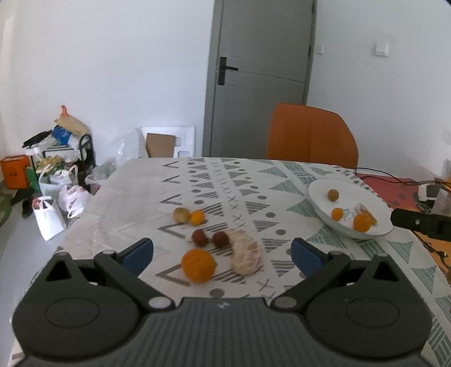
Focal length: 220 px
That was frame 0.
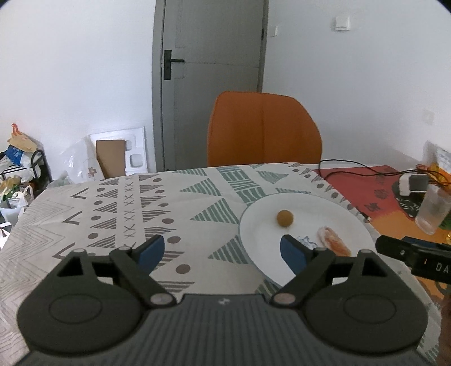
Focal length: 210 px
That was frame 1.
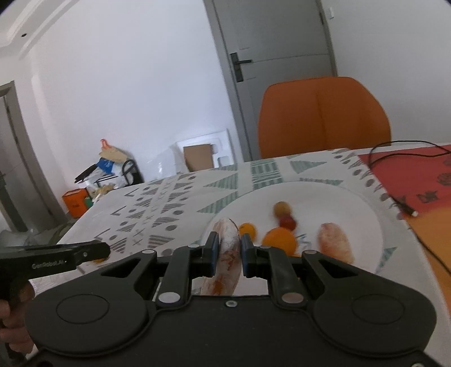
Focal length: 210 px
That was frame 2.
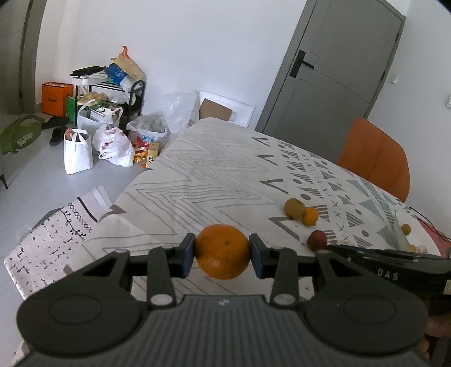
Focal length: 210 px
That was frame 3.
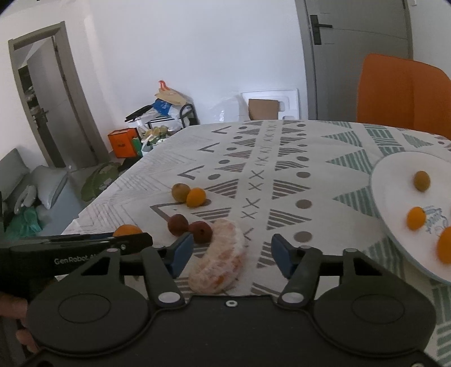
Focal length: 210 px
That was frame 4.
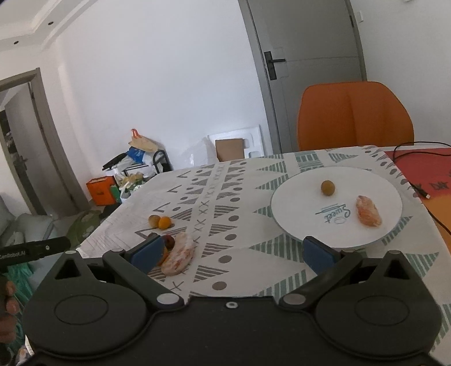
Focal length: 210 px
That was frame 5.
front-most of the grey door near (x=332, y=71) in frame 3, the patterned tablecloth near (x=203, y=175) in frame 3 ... patterned tablecloth
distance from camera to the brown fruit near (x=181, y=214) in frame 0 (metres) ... 0.34
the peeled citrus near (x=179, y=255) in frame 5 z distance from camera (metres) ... 0.30
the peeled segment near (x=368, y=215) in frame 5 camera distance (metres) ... 0.26
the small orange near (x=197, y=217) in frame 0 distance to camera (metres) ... 0.34
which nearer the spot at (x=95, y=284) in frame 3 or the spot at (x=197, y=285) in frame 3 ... spot at (x=95, y=284) in frame 3
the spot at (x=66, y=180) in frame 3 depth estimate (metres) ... 1.09
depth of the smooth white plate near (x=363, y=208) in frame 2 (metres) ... 0.22
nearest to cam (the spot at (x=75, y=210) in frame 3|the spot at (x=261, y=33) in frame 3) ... spot at (x=75, y=210) in frame 3
